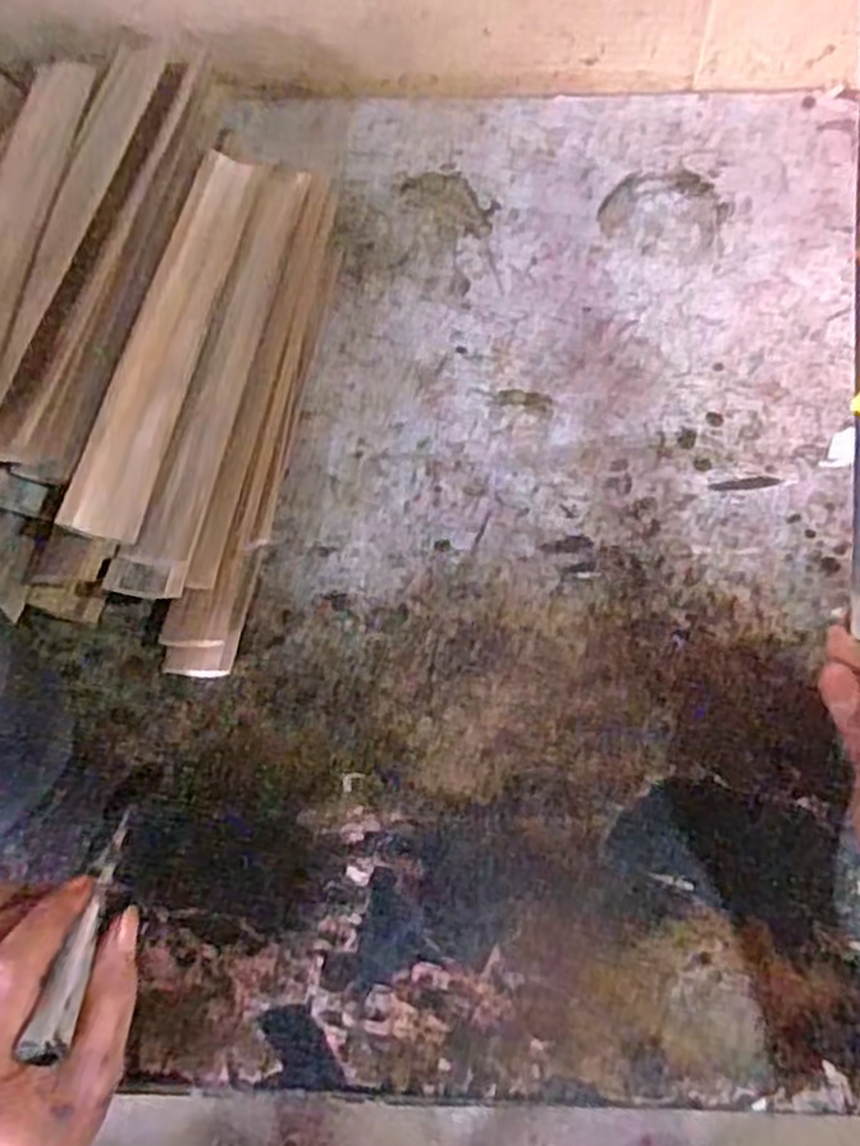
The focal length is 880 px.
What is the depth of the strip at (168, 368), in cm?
56.3
